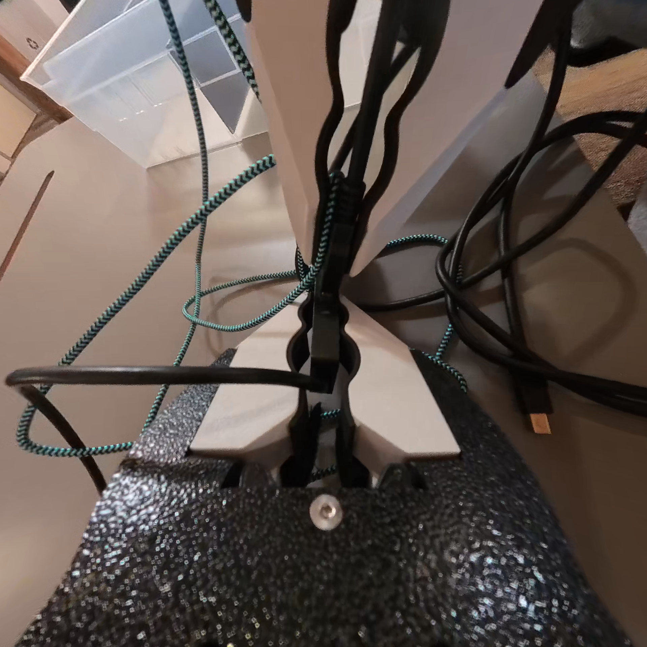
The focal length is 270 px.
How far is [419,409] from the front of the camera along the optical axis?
0.07 metres

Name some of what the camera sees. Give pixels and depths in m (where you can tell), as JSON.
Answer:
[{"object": "beige table", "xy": [87, 245], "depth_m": 0.300}, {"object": "spare connector", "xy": [537, 413], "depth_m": 0.107}, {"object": "slim black hub", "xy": [325, 343], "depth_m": 0.102}, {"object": "table among coiled black cables", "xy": [490, 266]}]

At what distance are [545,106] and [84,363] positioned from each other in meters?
0.36

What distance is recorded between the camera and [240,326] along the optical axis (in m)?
0.18

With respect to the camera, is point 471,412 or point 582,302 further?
point 582,302

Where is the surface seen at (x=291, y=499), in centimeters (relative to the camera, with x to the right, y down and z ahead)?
(-0.6, 3.3, 5.1)

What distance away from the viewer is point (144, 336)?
214 millimetres

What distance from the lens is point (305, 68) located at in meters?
0.07

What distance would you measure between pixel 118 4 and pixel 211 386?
0.46 metres

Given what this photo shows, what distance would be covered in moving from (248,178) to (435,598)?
116 mm

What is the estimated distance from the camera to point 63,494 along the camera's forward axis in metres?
0.18

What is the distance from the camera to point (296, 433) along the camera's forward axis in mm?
71

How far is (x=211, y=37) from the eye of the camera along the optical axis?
0.19 meters

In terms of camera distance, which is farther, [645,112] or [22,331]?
[22,331]

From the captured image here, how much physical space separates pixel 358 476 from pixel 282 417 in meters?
0.07

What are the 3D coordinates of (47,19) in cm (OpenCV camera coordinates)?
(-265.8, -292.7, 260.9)

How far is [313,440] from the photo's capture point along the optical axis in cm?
13.7

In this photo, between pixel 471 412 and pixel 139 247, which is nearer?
pixel 471 412
